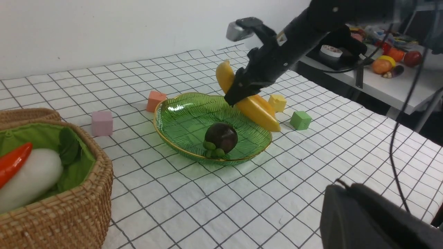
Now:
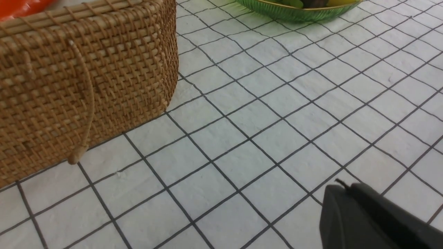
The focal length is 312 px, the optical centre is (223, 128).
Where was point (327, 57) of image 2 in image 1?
[235, 199]
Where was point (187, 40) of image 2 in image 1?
[121, 184]
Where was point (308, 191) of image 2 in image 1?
out of view
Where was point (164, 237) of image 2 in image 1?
out of view
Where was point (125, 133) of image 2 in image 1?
out of view
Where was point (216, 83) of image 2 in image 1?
[142, 229]
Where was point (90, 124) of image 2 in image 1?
out of view
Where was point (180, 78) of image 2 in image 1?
[111, 224]
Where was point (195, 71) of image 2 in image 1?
[125, 216]
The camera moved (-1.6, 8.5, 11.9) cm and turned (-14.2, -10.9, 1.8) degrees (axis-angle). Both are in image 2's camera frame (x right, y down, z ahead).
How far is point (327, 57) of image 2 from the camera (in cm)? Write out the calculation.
Match in image 1: (235, 199)
Lens distortion: small
Without the rotation = (235, 199) rotated by (14.2, 10.9, -1.8) degrees = (296, 120)
Shift in y = 120 - 57 = 63 px
Pixels from centre = 120 - 128 = -8 px
Depth = (focal length * move down - pixels from centre * move ahead) / shift = (312 * 8.5 - (-8) * 11.9) / 63 = (2652 - (-95.2)) / 63 = 2747.2 / 63 = 43.6 cm
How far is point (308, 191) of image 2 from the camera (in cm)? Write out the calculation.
Match in image 1: out of view, so can't triangulate
Depth ≈ 28.4 cm
